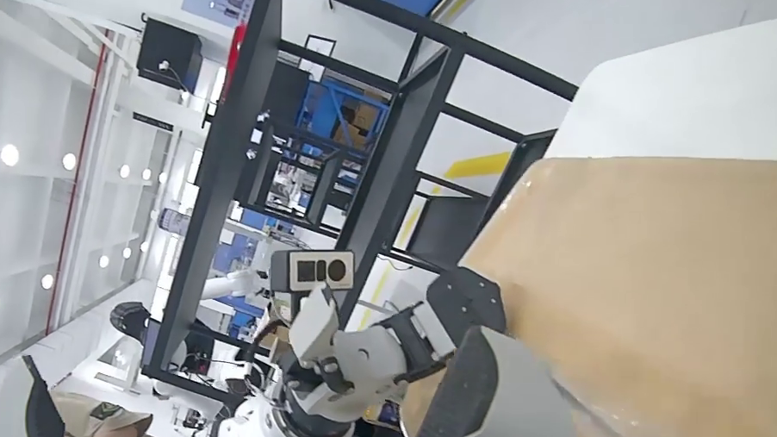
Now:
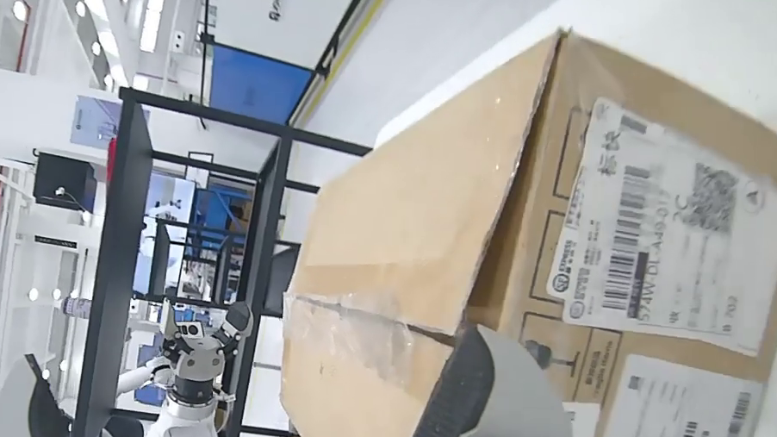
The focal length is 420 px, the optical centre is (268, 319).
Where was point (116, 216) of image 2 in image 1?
[233, 113]
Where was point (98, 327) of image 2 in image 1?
[196, 243]
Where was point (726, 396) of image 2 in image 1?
out of view
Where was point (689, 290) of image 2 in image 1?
out of view
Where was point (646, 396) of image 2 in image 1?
out of view
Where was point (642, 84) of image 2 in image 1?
out of view
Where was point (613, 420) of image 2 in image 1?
out of view
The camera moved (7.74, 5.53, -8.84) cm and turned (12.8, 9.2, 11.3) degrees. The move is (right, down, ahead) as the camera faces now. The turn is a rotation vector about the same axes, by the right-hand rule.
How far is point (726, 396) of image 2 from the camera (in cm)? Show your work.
Same point in image 1: out of view, so can't triangulate
Estimated depth: about 17.6 cm
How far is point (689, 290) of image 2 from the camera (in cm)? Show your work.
Same point in image 1: out of view, so can't triangulate
Estimated depth: about 16.3 cm
